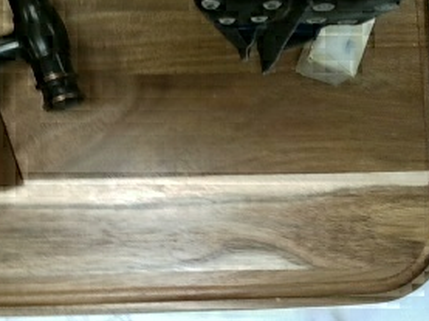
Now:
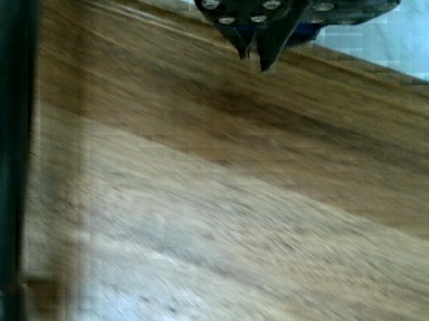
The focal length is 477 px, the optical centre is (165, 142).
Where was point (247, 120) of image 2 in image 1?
out of view
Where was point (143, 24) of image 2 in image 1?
out of view
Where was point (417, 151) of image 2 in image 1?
out of view
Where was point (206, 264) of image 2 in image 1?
[146, 6]
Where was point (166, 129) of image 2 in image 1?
out of view
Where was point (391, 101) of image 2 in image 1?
out of view
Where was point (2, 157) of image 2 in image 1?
out of view
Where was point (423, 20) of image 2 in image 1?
out of view
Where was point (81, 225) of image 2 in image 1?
[70, 11]
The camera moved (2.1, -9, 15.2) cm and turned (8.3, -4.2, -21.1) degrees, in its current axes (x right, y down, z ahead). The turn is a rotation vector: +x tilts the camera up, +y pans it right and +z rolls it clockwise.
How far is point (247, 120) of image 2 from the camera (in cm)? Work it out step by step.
Match in image 1: out of view, so can't triangulate
Estimated depth ≈ 20.5 cm
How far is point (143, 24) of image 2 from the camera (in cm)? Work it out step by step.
Match in image 1: out of view, so can't triangulate
Estimated depth ≈ 21.4 cm
